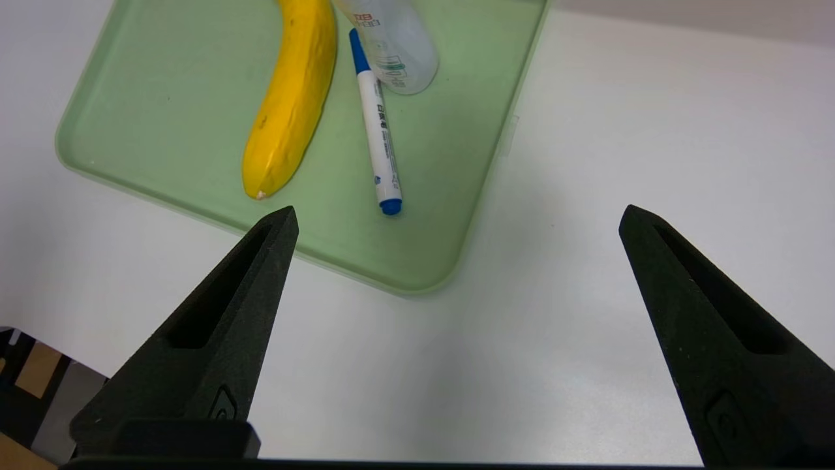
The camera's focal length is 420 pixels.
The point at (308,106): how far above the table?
about 26 millimeters

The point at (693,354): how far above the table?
about 183 millimeters

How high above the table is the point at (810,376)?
about 198 millimeters

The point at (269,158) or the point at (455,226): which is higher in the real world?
the point at (269,158)

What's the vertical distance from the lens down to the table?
about 280 millimeters

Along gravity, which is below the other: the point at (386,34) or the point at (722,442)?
the point at (386,34)

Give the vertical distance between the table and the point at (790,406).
about 204 millimeters

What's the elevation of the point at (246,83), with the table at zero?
about 0 millimeters

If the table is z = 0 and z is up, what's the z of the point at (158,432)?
about 230 millimeters

